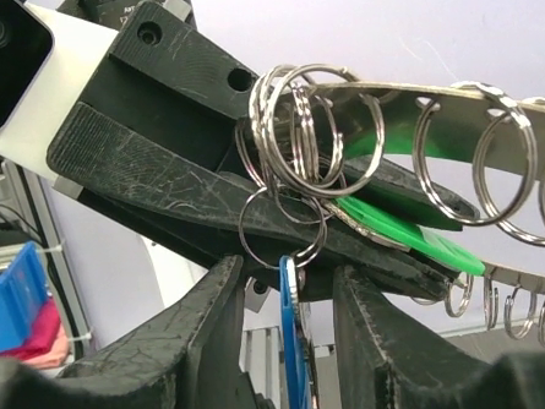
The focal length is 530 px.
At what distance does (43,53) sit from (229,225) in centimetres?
8.9

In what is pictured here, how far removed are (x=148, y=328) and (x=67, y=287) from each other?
0.746 meters

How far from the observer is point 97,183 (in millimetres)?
160

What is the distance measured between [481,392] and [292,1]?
69.2 centimetres

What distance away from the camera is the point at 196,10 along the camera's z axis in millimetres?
681

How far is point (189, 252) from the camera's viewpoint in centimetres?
19.3

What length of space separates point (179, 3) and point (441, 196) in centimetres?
11.8

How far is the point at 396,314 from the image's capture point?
0.335ft

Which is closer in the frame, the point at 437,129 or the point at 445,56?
the point at 437,129

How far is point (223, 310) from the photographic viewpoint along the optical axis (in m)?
0.108

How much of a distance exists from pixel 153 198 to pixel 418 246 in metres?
0.078

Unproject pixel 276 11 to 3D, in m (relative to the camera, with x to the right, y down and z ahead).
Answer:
(0.006, -0.246, 0.679)

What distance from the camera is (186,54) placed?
0.166m

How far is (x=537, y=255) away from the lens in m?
0.776

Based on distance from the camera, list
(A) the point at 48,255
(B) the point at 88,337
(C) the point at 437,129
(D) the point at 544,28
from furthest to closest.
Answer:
(B) the point at 88,337, (A) the point at 48,255, (D) the point at 544,28, (C) the point at 437,129

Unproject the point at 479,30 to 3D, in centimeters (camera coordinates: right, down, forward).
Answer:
(27.3, -22.9, 68.3)

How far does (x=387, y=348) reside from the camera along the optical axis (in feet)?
0.274

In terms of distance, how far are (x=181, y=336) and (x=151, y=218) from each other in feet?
0.293

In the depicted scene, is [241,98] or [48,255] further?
[48,255]

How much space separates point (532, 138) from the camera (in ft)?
0.247

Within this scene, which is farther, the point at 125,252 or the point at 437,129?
the point at 125,252

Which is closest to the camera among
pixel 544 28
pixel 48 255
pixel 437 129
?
pixel 437 129

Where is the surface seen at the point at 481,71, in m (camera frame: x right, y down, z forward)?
(0.283, -0.179, 0.700)
